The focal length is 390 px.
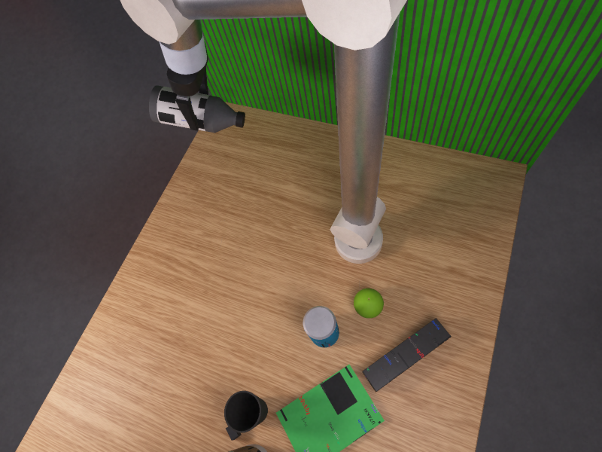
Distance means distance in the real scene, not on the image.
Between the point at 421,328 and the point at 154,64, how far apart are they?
247.5 centimetres

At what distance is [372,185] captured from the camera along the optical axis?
2.141 ft

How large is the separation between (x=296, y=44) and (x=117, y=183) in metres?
1.640

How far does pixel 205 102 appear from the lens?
0.736 meters

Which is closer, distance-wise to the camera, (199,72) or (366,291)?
(199,72)

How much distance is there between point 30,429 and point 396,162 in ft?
3.542

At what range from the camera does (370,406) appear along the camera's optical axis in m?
0.785

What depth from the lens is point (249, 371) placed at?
85.7 centimetres

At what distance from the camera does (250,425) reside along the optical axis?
2.542 ft

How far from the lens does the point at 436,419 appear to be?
76.8 cm

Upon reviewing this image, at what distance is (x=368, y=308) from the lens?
0.823 meters

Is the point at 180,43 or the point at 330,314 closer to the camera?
the point at 180,43

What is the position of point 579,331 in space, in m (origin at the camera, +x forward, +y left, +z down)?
(1.529, -1.100, 0.418)

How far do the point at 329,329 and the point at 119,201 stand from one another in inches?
69.04

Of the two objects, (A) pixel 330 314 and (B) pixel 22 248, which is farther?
(B) pixel 22 248

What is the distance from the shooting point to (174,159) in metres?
2.184

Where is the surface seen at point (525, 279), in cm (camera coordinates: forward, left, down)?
(164.2, -95.4, 22.5)
